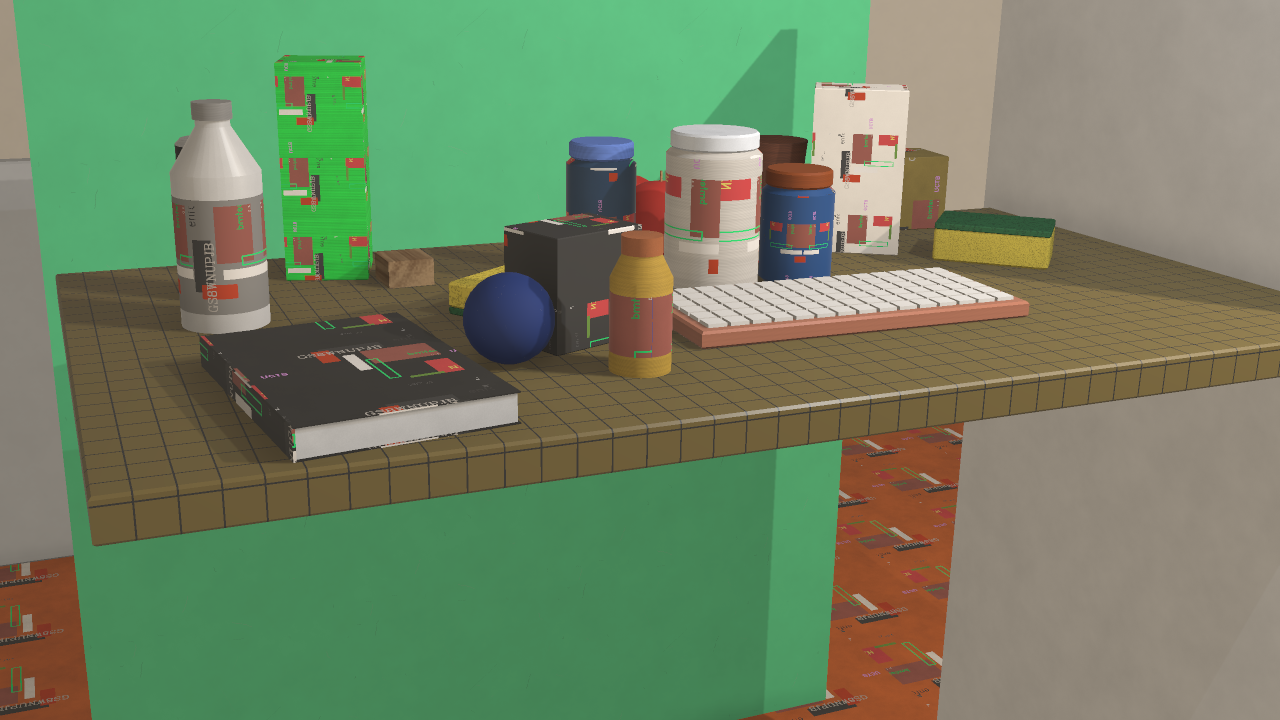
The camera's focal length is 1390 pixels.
The box near (324, 166) — depth, in centimetres?
The box near (324, 166) lies at roughly 122 cm from the camera.

please estimate depth for the ball near (508, 318)
Measure in centimetres.
The camera sees the ball near (508, 318) at a depth of 97 cm.

How much more remote from the camera is the block near (404, 268) than the bottle near (640, 308), in centimetres?
With the bottle near (640, 308) set to zero depth, the block near (404, 268) sits at 25 cm.

dist the block near (404, 268) to the bottle near (640, 308), in centimetres?
The direct distance between the block near (404, 268) and the bottle near (640, 308) works out to 33 cm.

Can you tell if pixel (268, 419) is closer to the camera than pixel (772, 193)? Return a boolean.
True

